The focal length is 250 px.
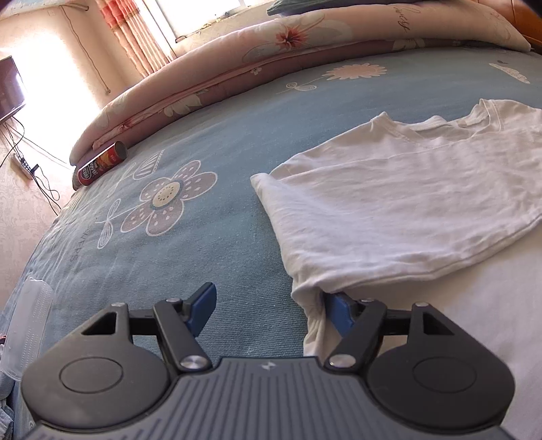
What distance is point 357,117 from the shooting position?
30.8 centimetres

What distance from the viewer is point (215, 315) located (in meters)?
0.182

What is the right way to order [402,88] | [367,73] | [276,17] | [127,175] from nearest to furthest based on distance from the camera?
[402,88] < [367,73] < [127,175] < [276,17]

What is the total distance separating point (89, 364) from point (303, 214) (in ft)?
0.543

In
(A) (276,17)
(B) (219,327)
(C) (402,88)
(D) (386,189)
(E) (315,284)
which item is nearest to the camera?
(E) (315,284)

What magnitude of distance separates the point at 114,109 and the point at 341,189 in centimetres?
87.6

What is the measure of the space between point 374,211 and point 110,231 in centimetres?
38.8

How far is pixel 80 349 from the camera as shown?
54 mm

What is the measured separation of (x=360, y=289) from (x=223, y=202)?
0.192m

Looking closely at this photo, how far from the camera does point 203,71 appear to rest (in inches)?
24.71

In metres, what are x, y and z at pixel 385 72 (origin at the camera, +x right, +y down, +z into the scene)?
(0.247, -0.331, 0.418)

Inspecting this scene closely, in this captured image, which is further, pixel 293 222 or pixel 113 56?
pixel 113 56

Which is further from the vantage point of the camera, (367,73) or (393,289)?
(367,73)

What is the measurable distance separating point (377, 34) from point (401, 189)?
60.8cm

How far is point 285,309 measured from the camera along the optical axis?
0.165m

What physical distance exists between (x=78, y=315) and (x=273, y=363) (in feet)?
1.070

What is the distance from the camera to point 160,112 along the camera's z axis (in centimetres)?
71.3

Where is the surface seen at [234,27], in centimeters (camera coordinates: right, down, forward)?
(-29.3, -170.8, 162.3)

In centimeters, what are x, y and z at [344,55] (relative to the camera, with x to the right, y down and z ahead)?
(21.7, -49.6, 57.4)

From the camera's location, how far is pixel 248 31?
0.552 metres

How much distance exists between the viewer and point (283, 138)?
0.335m

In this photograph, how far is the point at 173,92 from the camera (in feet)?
2.228

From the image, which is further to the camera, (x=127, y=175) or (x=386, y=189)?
(x=127, y=175)
